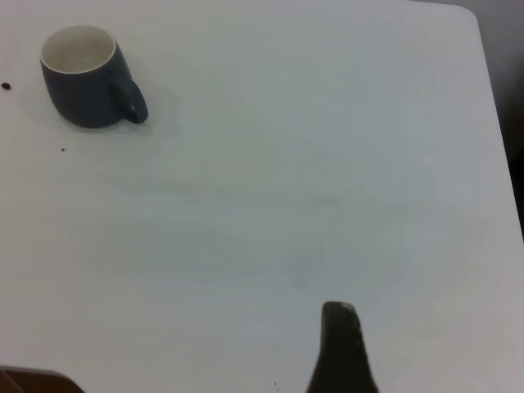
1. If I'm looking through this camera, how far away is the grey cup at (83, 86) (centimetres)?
53.3 cm
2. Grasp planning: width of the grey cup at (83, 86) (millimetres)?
93 mm
